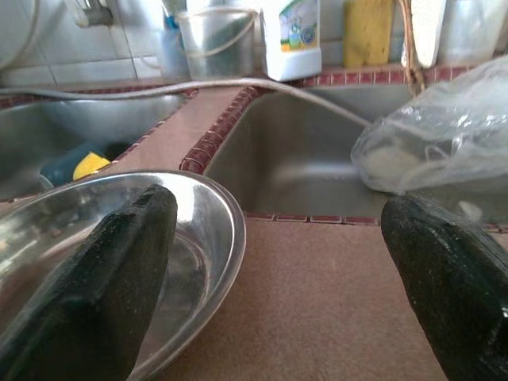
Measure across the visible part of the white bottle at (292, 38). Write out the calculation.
True span ~ 7.5 cm
Edges: (263, 40), (319, 38)
Apparent span = sqrt((319 - 263)**2 + (40 - 38)**2) = 56 px
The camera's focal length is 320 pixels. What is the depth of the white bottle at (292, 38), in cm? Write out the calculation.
Depth = focal length * true span / apparent span = 320 * 7.5 / 56 = 42.9 cm
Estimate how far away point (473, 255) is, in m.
0.065
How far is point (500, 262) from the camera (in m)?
0.063
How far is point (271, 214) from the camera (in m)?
0.190
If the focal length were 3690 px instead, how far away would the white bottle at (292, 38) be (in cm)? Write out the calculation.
Depth = focal length * true span / apparent span = 3690 * 7.5 / 56 = 494.2 cm
